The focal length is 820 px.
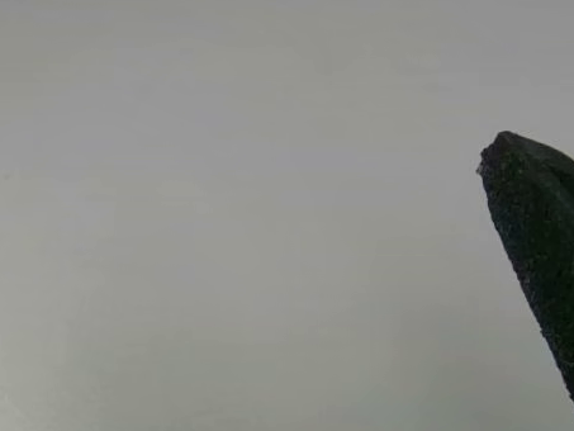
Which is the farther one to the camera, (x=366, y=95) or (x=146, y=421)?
(x=366, y=95)

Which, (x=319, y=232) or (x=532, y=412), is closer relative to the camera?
(x=532, y=412)

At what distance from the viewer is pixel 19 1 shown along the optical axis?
41.6cm

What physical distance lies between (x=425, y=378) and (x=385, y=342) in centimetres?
1.6

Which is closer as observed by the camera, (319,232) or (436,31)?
(319,232)

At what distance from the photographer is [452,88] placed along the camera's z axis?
0.36m

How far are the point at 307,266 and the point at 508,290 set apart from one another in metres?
0.06

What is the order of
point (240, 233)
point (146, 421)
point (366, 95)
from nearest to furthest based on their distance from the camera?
point (146, 421)
point (240, 233)
point (366, 95)

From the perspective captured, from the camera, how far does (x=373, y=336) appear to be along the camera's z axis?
0.27m

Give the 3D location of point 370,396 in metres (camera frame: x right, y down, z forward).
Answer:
(0.023, 0.053, 0.253)

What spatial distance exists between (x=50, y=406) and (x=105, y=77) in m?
0.17

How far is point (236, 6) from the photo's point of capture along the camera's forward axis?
1.340 feet

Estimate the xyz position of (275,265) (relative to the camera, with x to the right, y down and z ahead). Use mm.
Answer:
(-5, 17, 288)

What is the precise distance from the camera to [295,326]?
270 millimetres

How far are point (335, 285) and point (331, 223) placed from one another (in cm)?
2.9

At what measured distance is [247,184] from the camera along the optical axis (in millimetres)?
316

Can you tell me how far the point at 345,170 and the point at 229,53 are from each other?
0.307 ft

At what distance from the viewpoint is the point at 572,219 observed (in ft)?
0.36

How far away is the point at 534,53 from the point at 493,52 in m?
0.02

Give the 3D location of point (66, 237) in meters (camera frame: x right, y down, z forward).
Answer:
(-0.082, 0.008, 0.295)

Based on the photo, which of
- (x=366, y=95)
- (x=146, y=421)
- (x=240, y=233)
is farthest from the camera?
(x=366, y=95)

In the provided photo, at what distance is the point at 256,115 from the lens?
347mm

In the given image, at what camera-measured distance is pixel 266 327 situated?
270mm
